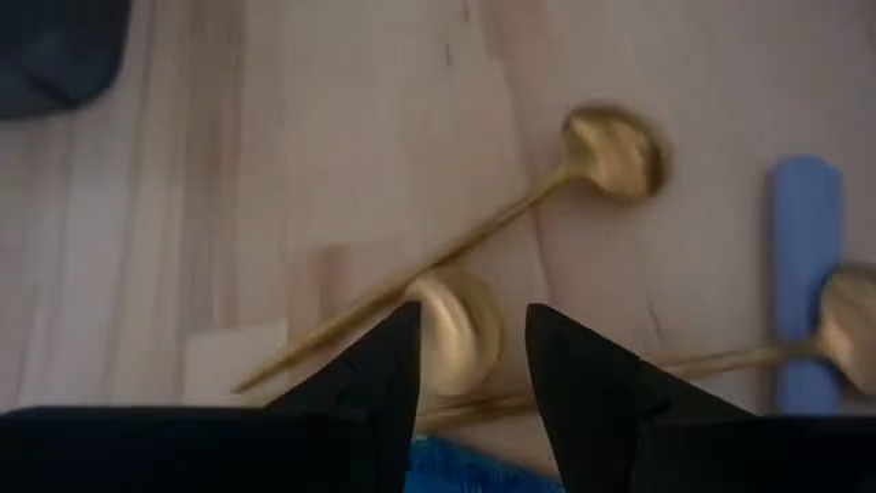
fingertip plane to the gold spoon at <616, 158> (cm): 5.6
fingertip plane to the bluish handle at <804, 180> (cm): 4.4
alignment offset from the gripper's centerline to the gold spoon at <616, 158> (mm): right by 50 / up by 33
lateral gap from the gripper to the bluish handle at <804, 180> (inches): right by 4.2
